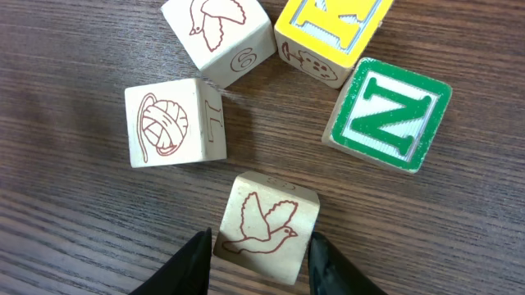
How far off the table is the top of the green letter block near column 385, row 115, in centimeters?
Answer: 3.0
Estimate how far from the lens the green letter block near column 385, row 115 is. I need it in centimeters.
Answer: 8.3
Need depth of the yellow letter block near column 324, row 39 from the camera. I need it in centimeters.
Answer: 8.7
